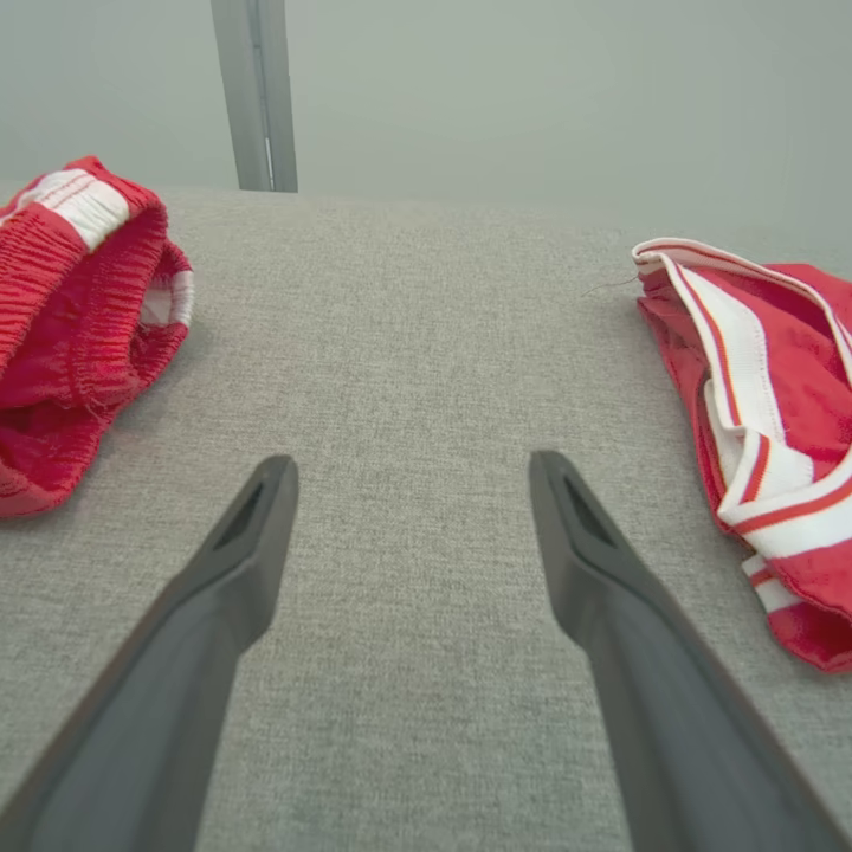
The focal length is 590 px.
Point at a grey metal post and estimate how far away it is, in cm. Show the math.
Location: (253, 95)
Endpoints: (225, 98), (290, 93)
Size in the image = √((290 − 225)² + (98 − 93)²) = 65 px
Physical size ≈ 7.3 cm
Distance from the camera = focal length × physical size / size in the image = 590 × 7.3 / 65 = 66.3 cm
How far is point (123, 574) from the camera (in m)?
0.163
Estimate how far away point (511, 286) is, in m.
0.286
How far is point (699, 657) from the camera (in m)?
0.065
